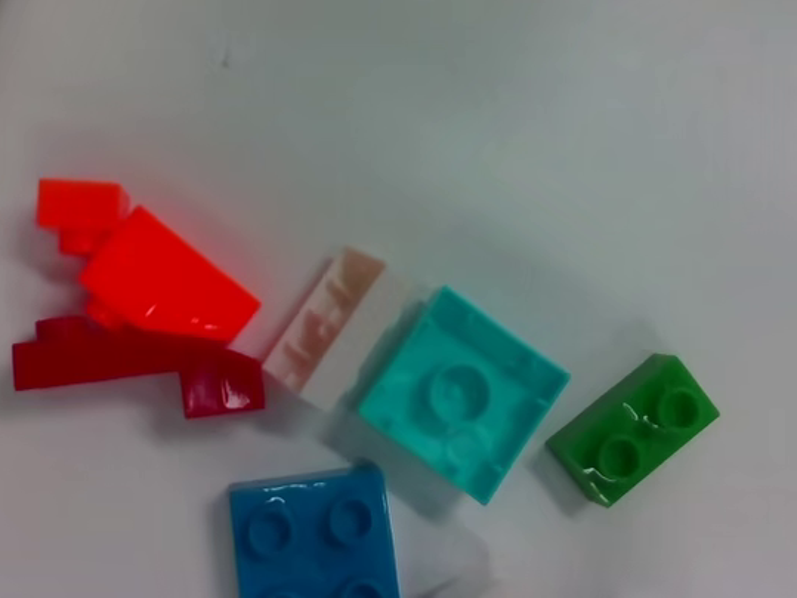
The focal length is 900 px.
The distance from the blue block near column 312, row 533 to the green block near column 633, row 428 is 7 centimetres.
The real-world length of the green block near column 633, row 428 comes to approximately 3 centimetres.
